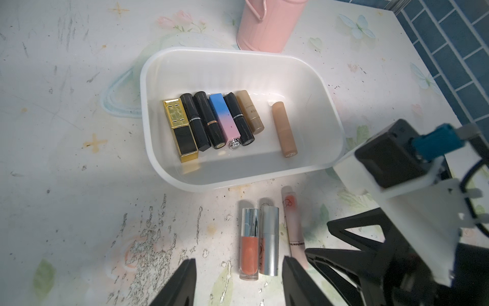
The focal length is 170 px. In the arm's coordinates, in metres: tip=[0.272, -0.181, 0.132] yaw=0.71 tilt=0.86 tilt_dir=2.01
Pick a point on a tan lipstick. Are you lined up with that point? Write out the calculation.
Tan lipstick: at (283, 129)
Where the gripper would land, going straight down: (209, 244)
Offset right in the image ~ 0.107 m
Offset up in the image ~ 0.155 m
Image right, in the arm's axes = (cos(yaw), sin(yaw)) = (cos(0.71), sin(0.71)) = (0.758, 0.652)
Image up, in the arm's axes = (-sin(yaw), cos(yaw)) = (-0.652, 0.758)
Move = offset right * image right + offset up * image up = 0.107 * (0.758, 0.652) + 0.155 * (-0.652, 0.758) = (-0.020, 0.187) m
New position = tip + move = (0.272, -0.181) + (-0.020, 0.187) = (0.252, 0.006) m
Length of the move = sqrt((-0.020)**2 + 0.187**2) = 0.188 m
Lined up (within 0.02 m)? 0.188 >= 0.02, so no
